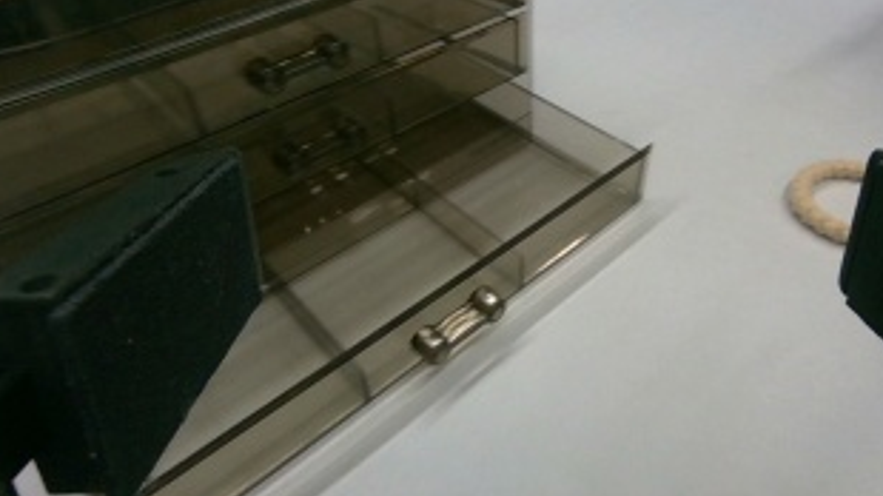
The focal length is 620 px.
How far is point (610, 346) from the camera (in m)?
0.218
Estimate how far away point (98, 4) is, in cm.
26.1
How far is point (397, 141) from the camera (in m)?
0.261
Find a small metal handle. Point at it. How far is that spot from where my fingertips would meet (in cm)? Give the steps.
Where the fingertips would meet: at (560, 235), depth ~ 11.2 cm
Small metal handle: at (440, 337), depth ~ 20.1 cm
Ahead = object depth - fingertip depth = 20.1 - 11.2 = 8.9 cm
Right of the fingertips ~ -3.1 cm
Down from the fingertips ~ 3.9 cm
Straight-line distance = sqrt(ahead**2 + right**2 + down**2) = sqrt(8.9**2 + (-3.1)**2 + 3.9**2) = 10.2 cm
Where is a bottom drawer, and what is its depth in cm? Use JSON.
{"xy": [485, 192], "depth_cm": 28.8}
